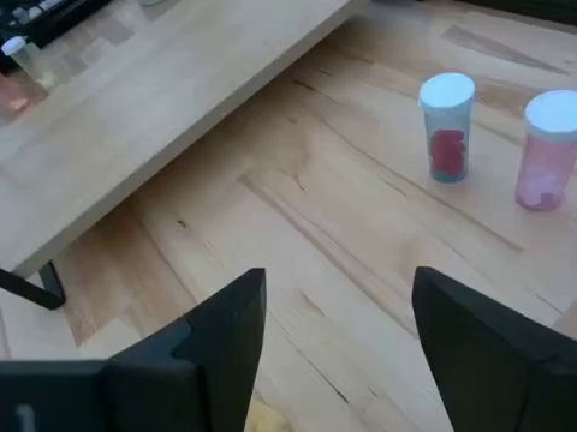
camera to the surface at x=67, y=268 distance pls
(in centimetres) Roughly 30.8 centimetres.
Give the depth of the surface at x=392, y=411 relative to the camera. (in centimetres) Roughly 18.0 centimetres.
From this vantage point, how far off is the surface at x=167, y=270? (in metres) Roughly 0.272 metres.
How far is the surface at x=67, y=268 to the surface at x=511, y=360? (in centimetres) Roughly 32.2 centimetres.
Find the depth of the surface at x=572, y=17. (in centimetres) Roughly 27.2 centimetres.
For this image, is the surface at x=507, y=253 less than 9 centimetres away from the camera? No.
